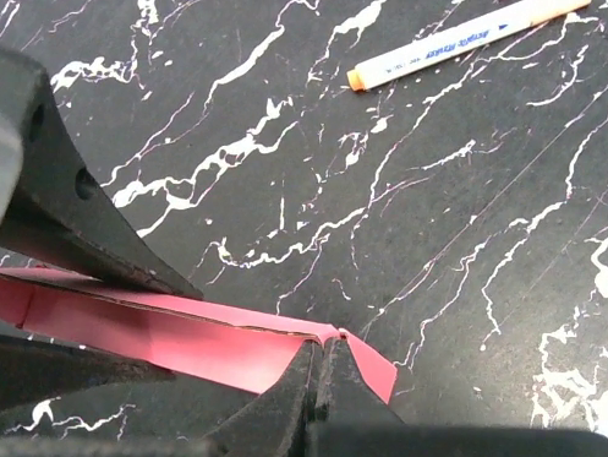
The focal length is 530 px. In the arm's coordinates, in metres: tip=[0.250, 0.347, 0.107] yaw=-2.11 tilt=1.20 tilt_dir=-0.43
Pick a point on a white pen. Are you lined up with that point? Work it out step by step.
White pen: at (409, 63)
Where the gripper would land if it went straight down: (322, 351)
Offset right in the picture ≈ 0.019 m
Offset up in the picture ≈ 0.158 m
Picture right, in the arm's axes = (cos(yaw), sin(yaw)) = (cos(-2.11), sin(-2.11)) = (-0.513, -0.858)
Picture up, in the arm's axes = (-sin(yaw), cos(yaw)) = (0.858, -0.513)
Move = offset right * picture right + offset up * picture up = 0.019 * (-0.513, -0.858) + 0.158 * (0.858, -0.513) = (0.126, -0.097) m
Target = tip + move = (0.250, 0.347) + (0.126, -0.097) = (0.376, 0.250) m
Length of the move = sqrt(0.126^2 + (-0.097)^2) = 0.159 m
Lined up (within 0.02 m)? 0.159 >= 0.02, so no
